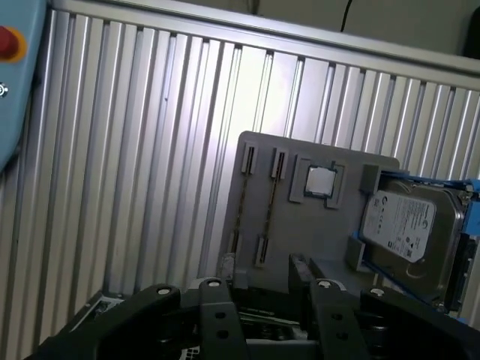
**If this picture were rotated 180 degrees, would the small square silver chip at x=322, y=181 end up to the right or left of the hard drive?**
Right

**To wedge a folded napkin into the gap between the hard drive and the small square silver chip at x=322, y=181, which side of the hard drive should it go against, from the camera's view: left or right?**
Left

